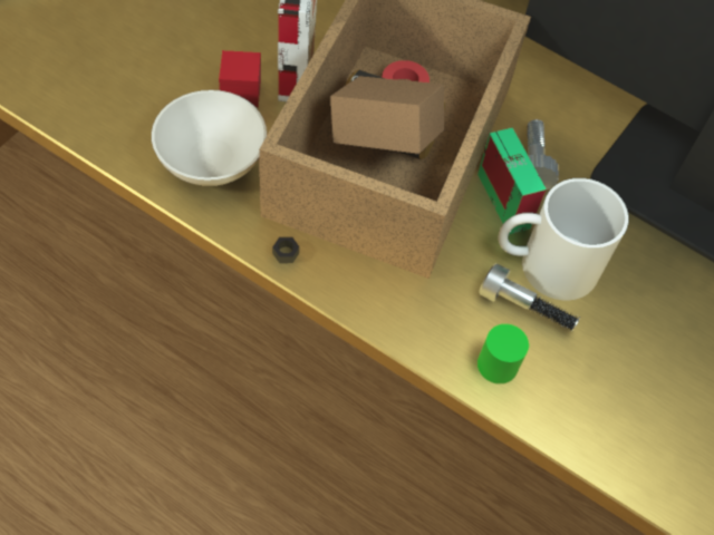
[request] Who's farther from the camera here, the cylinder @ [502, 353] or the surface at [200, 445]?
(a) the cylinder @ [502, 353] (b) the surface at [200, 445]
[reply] b
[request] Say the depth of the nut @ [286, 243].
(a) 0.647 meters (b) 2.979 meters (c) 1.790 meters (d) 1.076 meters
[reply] d
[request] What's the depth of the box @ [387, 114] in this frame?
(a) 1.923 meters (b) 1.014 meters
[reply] b
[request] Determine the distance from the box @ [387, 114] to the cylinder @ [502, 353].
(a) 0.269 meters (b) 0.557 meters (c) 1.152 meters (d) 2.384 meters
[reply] a
